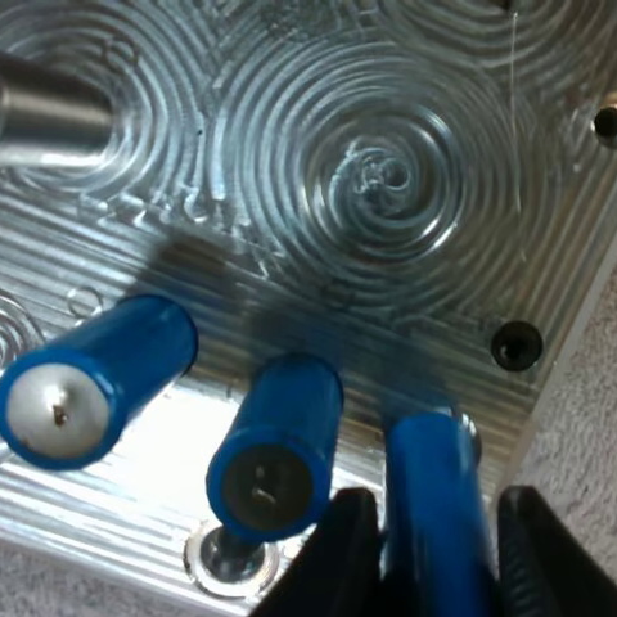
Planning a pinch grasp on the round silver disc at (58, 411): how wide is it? Measured across, the round silver disc at (58, 411) comes to 13 mm.
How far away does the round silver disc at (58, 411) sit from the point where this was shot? The distance from the camera to the round silver disc at (58, 411) comes out to 109 mm.
